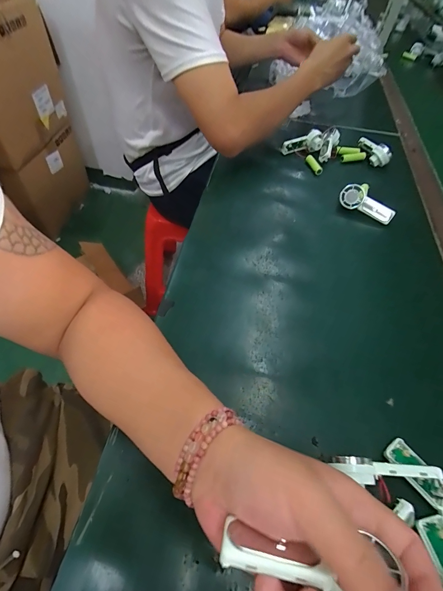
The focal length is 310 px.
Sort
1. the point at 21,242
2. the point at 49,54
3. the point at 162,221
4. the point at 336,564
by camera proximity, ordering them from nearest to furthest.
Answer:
the point at 336,564, the point at 21,242, the point at 162,221, the point at 49,54

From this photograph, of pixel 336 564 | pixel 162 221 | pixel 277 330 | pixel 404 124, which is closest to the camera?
pixel 336 564

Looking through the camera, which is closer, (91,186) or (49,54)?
(49,54)

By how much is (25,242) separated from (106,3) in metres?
0.583

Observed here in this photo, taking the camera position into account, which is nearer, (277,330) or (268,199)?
(277,330)

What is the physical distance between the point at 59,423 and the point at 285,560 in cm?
35.9

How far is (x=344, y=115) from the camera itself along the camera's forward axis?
2.484 feet

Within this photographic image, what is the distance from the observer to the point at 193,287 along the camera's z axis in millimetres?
410

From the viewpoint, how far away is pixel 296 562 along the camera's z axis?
15.7cm

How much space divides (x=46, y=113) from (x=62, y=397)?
1270 millimetres

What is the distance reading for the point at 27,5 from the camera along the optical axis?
3.366 feet

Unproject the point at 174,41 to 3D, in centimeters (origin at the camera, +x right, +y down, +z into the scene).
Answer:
(-7.1, -38.6, 46.5)

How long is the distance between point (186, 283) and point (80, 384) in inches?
7.12

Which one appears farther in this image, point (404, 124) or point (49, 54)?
point (49, 54)

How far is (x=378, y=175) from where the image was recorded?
0.597 meters

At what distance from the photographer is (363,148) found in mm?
639

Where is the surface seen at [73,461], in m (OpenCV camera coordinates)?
(-0.188, 0.211, 0.389)

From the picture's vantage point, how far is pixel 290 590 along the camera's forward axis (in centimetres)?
15.4

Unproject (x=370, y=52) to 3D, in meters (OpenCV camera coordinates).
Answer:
(0.387, -0.630, 0.794)

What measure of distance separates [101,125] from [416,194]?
1.451 m

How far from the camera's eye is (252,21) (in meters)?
1.212

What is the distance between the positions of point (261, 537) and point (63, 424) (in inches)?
13.41

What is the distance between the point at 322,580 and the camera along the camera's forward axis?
15.2 centimetres
